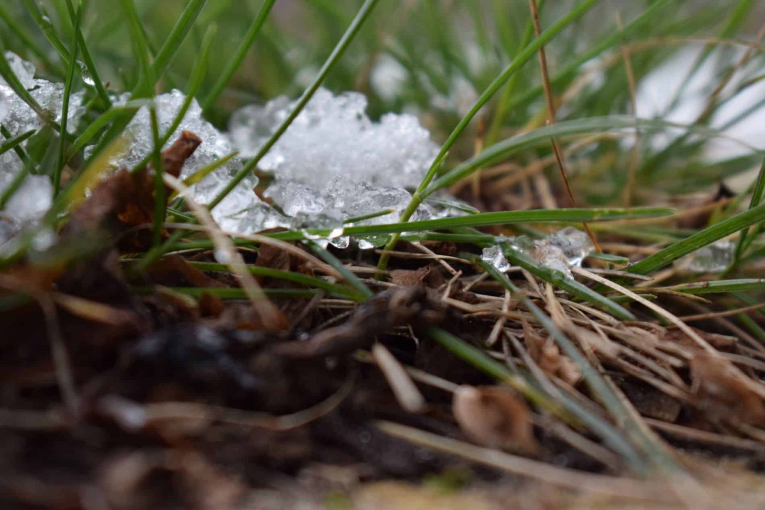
The real-world length of the melting snow at pixel (545, 250) comes to approximately 21 mm.
Of the dead leaf at pixel (370, 322) and the melting snow at pixel (545, 250), the more distant from the viewpoint is the melting snow.
The longest visible dimension of the fallen leaf fragment at pixel (494, 418) is 14 mm.
In this image, the depth of the fallen leaf fragment at pixel (494, 418) is roughly 121 mm.
